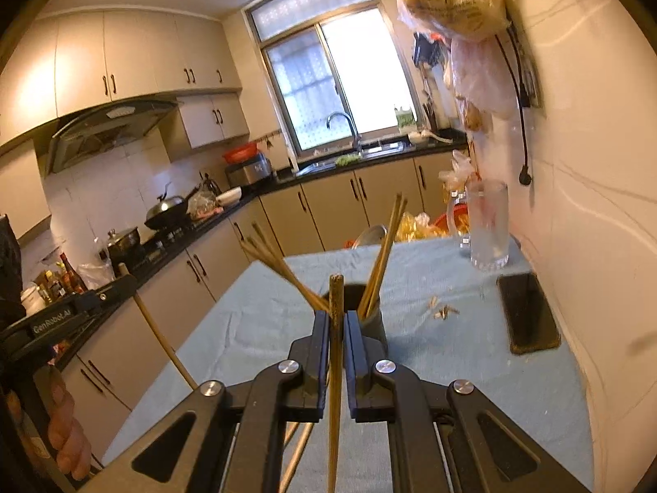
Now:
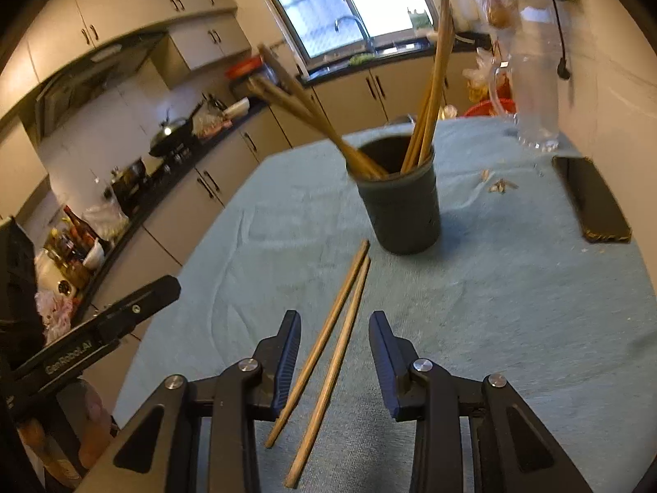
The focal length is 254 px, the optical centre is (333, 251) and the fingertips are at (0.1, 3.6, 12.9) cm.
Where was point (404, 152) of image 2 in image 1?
[358, 301]
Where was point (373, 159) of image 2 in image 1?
[333, 303]
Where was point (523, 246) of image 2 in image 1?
[455, 363]
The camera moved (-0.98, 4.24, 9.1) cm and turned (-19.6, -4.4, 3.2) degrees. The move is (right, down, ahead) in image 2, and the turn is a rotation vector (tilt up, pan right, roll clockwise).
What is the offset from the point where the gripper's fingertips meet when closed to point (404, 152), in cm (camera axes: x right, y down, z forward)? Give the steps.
Same point in image 1: (358, 301)
Lens distortion: too large to triangulate
Estimated depth ≈ 23.2 cm
Right of the camera ≈ 7.1 cm
Down from the camera ≈ -9.9 cm
From the fingertips = (right, down, depth) − fingertips = (7.1, -9.9, 23.2) − (0.1, 3.6, 12.9) = (7.0, -13.5, 10.3) cm
Between the fingers? no
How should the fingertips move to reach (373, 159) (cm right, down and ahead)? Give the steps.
Same point in image 1: (333, 303)
Lens distortion: too large to triangulate
Estimated depth ≈ 24.2 cm
Right of the camera ≈ 4.0 cm
Down from the camera ≈ -9.3 cm
From the fingertips = (right, down, depth) − fingertips = (4.0, -9.3, 24.2) − (0.1, 3.6, 12.9) = (3.9, -12.9, 11.3) cm
Between the fingers? no
